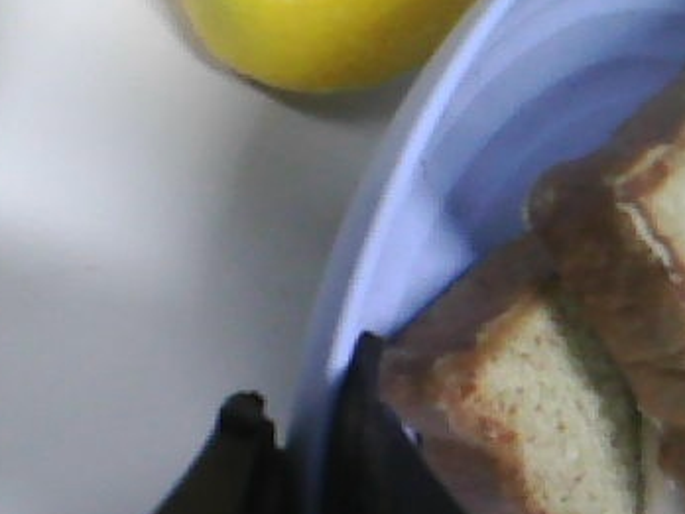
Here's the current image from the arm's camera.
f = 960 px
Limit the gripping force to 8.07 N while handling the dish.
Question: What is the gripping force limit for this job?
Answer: 8.07 N

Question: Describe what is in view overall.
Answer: Brown-crusted pieces of bread sit in a pale blue-white dish on a light surface. A round yellow object lies outside the dish near the top. Two dark gripper fingers are at the bottom, by the dish's rim.

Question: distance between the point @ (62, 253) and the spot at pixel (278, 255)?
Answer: around 5.6 cm

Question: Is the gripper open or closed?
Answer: Partly open

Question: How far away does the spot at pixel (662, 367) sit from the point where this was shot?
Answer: around 14.0 cm

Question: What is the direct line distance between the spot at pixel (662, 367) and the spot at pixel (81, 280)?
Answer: around 10.8 cm

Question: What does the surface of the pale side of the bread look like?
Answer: It is cream-coloured and porous, with small brownish specks.

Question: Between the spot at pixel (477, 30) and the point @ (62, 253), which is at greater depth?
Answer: the point @ (62, 253)

